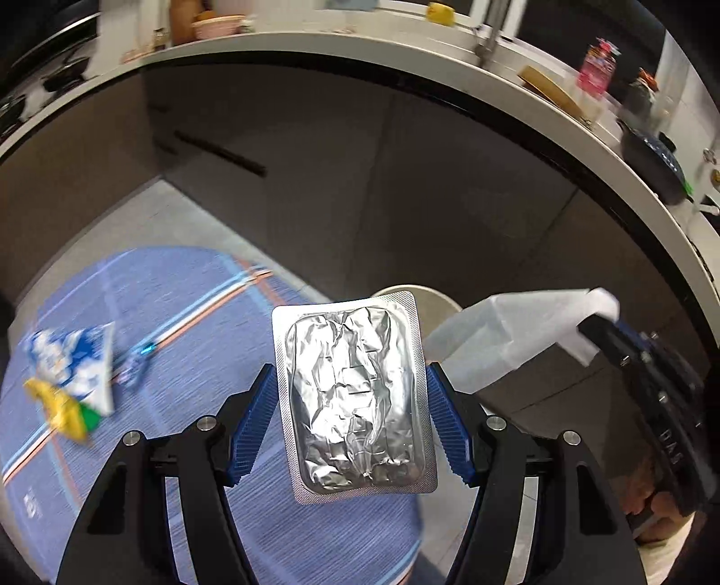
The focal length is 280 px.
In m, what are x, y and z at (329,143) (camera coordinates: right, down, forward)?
(-0.055, -0.344, 0.522)

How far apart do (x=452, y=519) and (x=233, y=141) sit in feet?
4.430

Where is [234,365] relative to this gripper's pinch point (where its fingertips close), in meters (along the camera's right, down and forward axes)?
(-0.109, 0.022, 0.100)

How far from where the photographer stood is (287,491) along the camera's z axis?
7.06 inches

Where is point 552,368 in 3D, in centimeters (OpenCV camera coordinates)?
(47.9, 15.7, 53.3)

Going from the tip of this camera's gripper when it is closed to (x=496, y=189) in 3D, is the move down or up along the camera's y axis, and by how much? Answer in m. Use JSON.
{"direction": "up", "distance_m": 0.224}

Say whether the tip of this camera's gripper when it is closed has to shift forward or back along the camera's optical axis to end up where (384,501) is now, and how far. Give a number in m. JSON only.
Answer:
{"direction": "forward", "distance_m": 0.054}

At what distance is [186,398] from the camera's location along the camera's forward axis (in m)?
0.205

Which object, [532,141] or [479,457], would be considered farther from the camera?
[532,141]

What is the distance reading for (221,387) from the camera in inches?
8.57

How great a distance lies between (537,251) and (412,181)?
265mm

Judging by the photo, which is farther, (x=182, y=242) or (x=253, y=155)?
(x=182, y=242)

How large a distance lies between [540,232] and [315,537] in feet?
1.683

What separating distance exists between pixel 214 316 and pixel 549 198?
49.0cm

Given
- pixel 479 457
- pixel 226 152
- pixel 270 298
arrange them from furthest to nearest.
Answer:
pixel 226 152 → pixel 270 298 → pixel 479 457

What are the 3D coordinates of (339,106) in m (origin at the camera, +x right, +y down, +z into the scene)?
(-0.031, -0.387, 0.444)

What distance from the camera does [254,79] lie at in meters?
0.482

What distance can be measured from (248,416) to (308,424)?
41mm

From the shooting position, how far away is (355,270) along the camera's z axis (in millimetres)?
768

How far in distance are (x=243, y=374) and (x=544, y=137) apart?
1.603 ft

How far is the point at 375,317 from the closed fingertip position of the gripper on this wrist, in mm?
30

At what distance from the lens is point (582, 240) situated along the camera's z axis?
1.095 ft

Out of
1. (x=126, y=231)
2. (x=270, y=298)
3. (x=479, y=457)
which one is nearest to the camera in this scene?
(x=479, y=457)

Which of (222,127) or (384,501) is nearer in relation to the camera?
(384,501)

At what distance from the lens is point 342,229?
0.686 m

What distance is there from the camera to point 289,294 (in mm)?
280

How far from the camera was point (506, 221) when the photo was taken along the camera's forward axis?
412 millimetres
